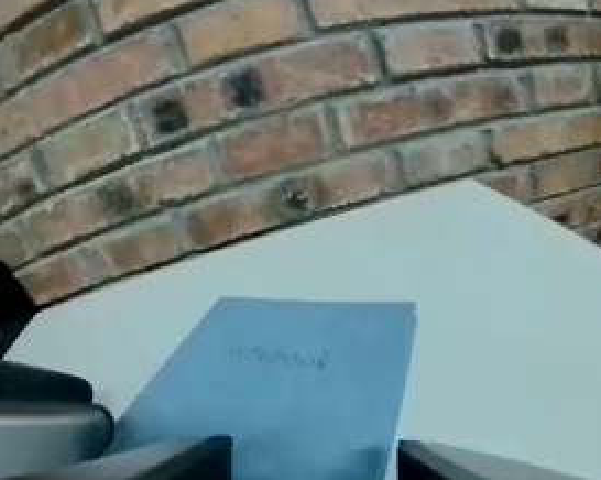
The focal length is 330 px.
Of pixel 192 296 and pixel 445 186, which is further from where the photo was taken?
pixel 445 186

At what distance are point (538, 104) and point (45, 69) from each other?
0.54 metres

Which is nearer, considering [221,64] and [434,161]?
[221,64]

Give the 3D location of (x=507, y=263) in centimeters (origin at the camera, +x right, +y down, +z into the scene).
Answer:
(14.5, 1.3, 21.0)

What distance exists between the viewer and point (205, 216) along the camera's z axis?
35.1cm

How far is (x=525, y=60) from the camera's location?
1.048 feet

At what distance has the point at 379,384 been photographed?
146 mm

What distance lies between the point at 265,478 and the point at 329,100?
31.7 cm

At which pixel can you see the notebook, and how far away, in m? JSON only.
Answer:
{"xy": [285, 454], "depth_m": 0.125}

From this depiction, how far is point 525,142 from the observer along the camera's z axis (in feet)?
1.17

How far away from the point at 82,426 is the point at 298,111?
30.6 cm

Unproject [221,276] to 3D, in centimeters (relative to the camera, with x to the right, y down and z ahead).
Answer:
(-7.3, 3.3, 30.1)

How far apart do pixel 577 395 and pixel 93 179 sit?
1.378 ft

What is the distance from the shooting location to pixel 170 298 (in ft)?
0.95

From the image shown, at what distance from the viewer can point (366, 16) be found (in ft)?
0.96

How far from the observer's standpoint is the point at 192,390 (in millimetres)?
174

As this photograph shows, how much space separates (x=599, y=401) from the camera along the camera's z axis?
0.341 ft

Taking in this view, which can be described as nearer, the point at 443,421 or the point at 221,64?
the point at 443,421
